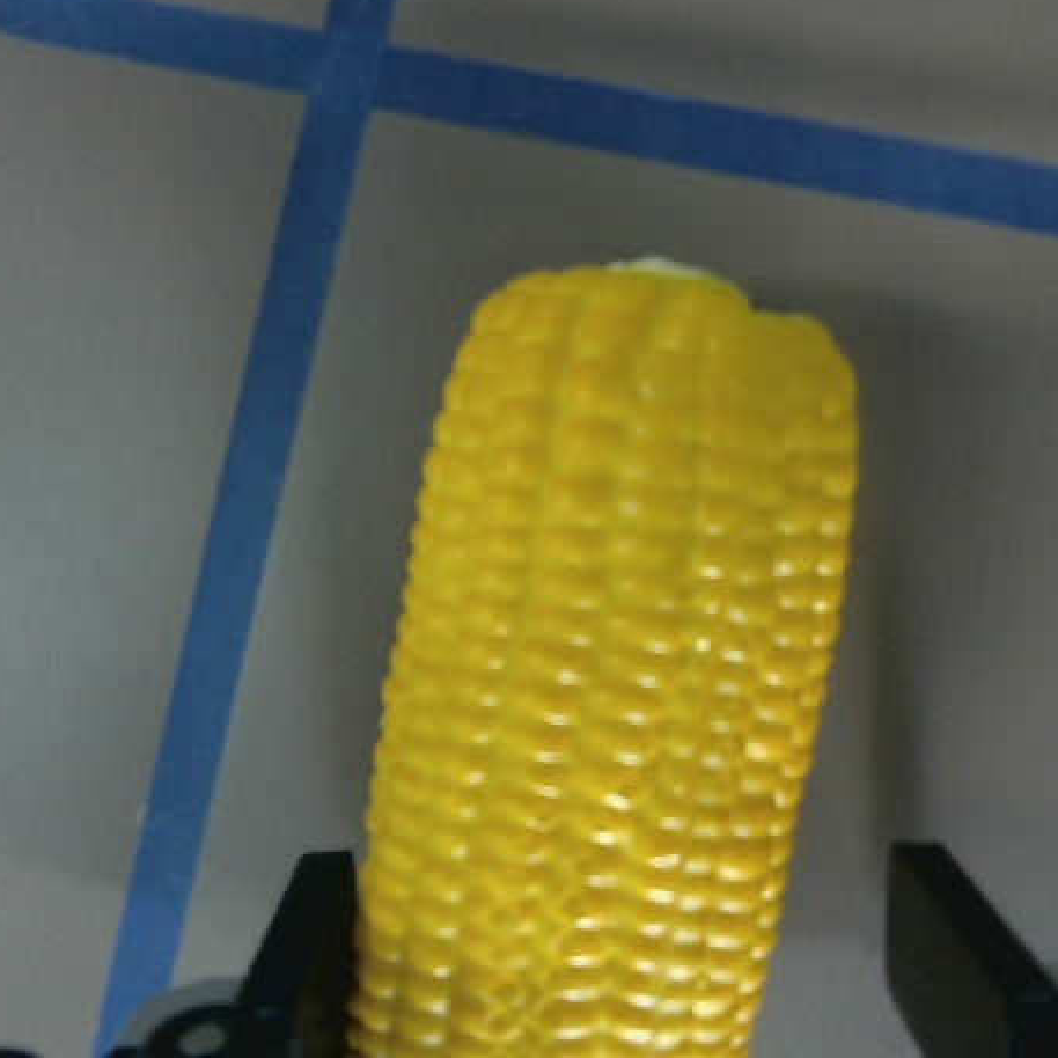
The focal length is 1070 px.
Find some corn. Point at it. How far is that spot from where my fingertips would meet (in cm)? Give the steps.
Where the fingertips would meet: pixel (614, 890), depth ≈ 16.0 cm
Corn: pixel (605, 688), depth ≈ 11.6 cm
Ahead = object depth - fingertip depth = 11.6 - 16.0 = -4.4 cm
Right of the fingertips ≈ -0.4 cm
Down from the fingertips ≈ -3.8 cm
Distance = √(ahead² + right² + down²) = √((-4.4)² + (-0.4)² + (-3.8)²) = 5.8 cm
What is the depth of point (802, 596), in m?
0.121
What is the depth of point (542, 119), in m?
0.159
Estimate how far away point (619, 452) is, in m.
0.118
